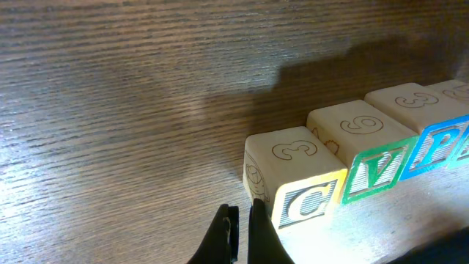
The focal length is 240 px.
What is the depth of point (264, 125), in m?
0.102
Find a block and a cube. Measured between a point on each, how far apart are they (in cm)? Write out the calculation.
Block: pixel (295, 173), depth ≈ 8.3 cm
Cube: pixel (432, 114), depth ≈ 9.5 cm
Offset in the image plane ≈ 6.2 cm
Depth offset = 9.5 − 8.3 = 1.2 cm
Distance = √(offset in the image plane² + depth offset²) = √(6.2² + 1.2²) = 6.3 cm
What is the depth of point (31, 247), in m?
0.099
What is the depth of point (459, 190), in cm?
22.3
